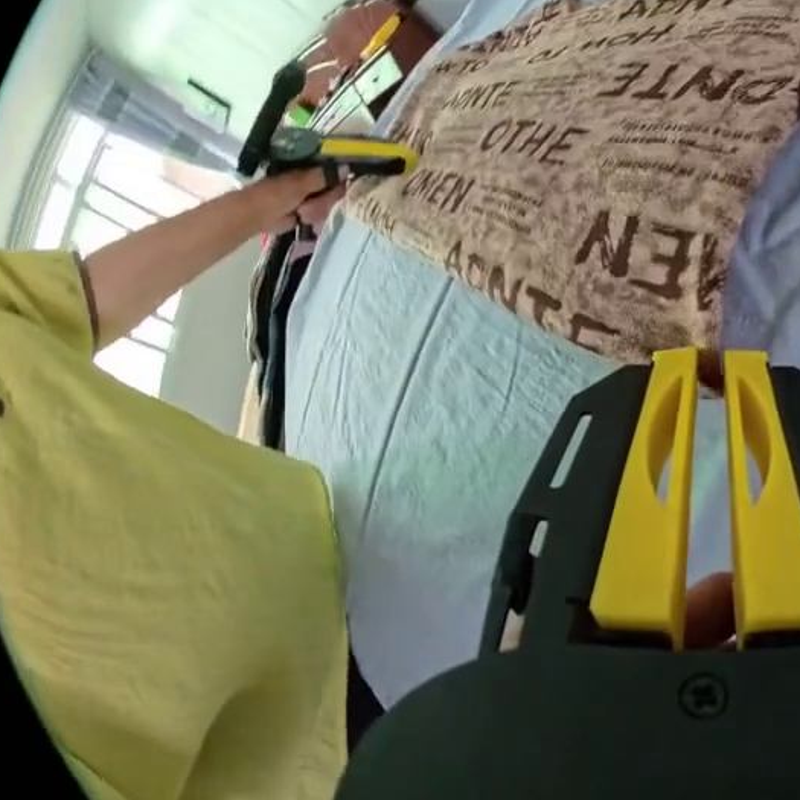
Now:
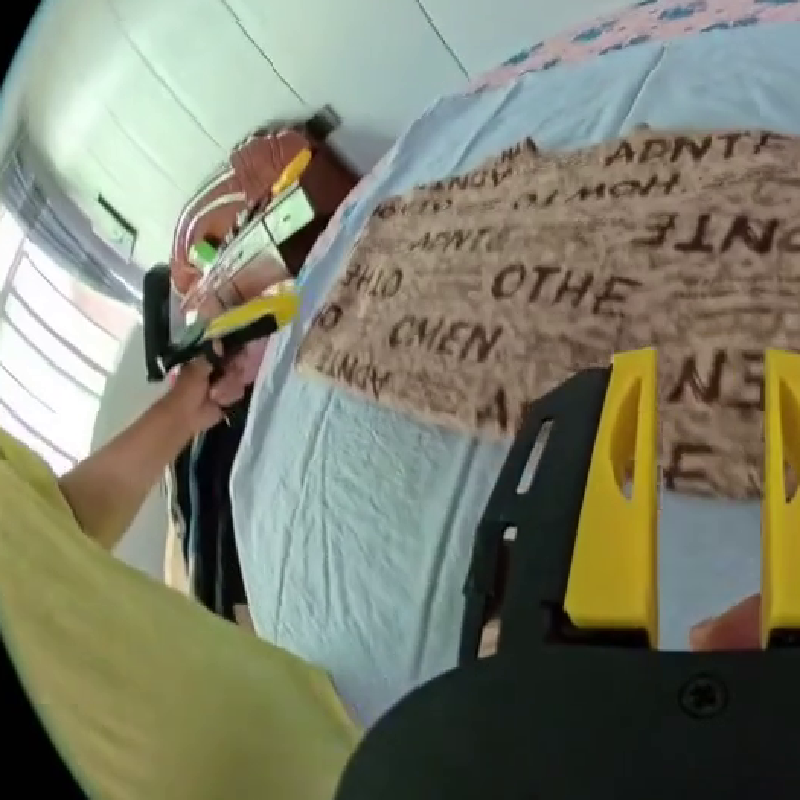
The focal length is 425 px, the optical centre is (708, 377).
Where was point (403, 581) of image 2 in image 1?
[383, 389]
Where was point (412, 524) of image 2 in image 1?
[398, 341]
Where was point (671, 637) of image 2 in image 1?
hidden
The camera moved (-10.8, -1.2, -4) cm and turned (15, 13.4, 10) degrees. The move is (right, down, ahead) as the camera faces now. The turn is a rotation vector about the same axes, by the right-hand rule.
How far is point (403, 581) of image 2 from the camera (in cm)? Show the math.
In image 1: (383, 389)
Lens distortion: too large to triangulate
Depth by eye: about 26.7 cm
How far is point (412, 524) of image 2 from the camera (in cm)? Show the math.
In image 1: (398, 341)
Lens distortion: too large to triangulate
Depth by eye: about 28.6 cm
